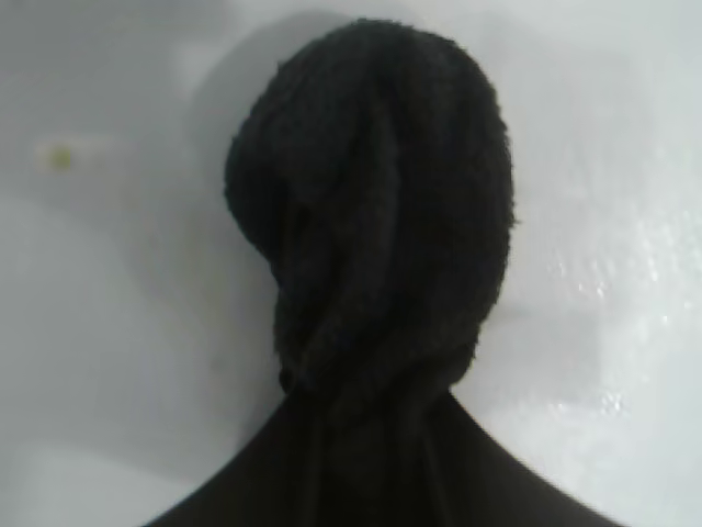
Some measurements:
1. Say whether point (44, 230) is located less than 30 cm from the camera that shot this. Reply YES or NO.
YES
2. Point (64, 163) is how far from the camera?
12.8 cm
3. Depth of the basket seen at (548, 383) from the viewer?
not in frame
